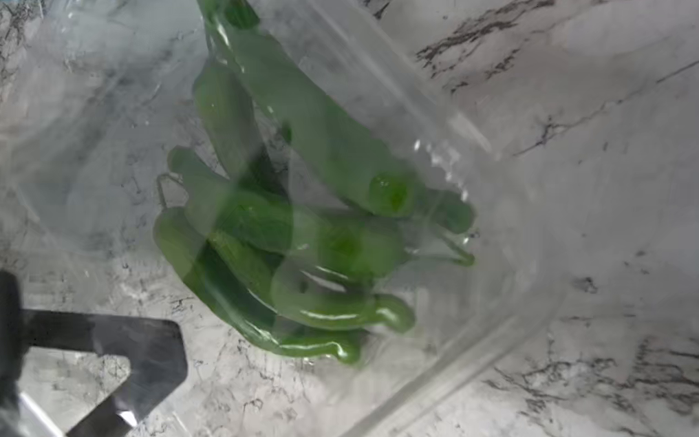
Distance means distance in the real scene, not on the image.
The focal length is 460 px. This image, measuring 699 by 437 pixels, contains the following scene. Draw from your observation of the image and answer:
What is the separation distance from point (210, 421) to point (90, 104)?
211 mm

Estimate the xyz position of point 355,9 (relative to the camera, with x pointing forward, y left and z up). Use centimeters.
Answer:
(20.6, -0.1, 8.3)

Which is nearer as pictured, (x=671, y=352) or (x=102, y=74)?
(x=671, y=352)

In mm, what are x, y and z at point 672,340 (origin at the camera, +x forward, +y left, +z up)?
(146, -92, -34)

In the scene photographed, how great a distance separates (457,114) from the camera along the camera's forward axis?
7.18 inches

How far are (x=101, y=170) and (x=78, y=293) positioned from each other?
7.8 cm

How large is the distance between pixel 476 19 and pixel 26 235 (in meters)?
0.331

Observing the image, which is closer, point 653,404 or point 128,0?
point 653,404

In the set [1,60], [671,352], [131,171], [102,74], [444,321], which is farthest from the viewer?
[1,60]

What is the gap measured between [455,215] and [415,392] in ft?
0.209

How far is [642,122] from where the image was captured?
157 millimetres

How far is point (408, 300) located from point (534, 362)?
4.6 cm

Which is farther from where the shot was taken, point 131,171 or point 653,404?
point 131,171

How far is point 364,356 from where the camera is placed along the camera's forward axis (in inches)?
7.37

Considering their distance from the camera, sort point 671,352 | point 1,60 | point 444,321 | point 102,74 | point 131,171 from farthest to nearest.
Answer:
point 1,60 → point 102,74 → point 131,171 → point 444,321 → point 671,352

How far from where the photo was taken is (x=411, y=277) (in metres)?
0.182

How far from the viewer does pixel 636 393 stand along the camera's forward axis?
148 mm

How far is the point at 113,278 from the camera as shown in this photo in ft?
0.878

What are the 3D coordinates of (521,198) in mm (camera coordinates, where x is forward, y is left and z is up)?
(169, -57, 6)

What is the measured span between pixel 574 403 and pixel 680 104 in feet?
0.292

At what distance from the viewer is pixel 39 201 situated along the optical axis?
0.316m

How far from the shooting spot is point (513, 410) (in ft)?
0.530

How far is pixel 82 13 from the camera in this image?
308 millimetres
